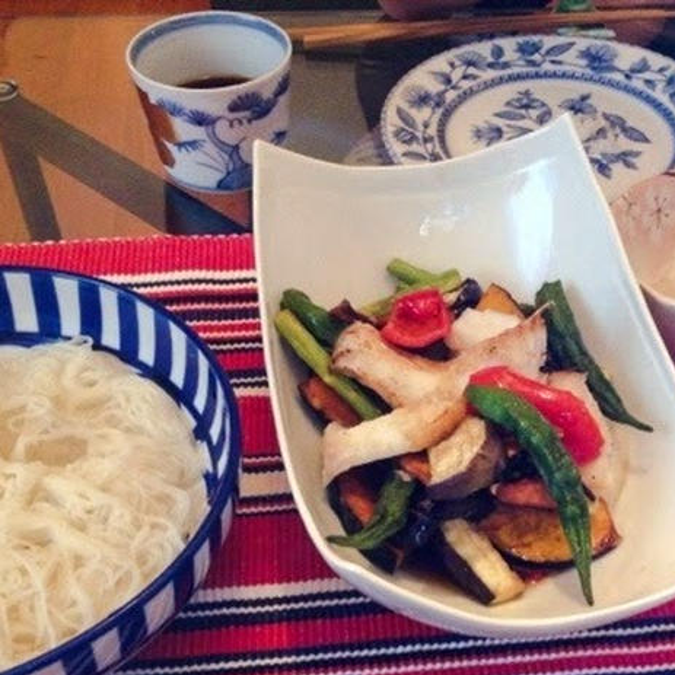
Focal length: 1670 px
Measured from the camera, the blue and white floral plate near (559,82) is 94.1 cm away.
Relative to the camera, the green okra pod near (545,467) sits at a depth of 67.7 cm.
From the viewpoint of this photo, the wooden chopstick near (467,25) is 97.1 cm away.
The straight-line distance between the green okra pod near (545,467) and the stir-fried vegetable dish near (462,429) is 3.8 cm.
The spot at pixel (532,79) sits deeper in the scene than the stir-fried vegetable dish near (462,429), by 25.7 cm.
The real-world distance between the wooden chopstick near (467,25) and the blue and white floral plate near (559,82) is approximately 7.2 cm.
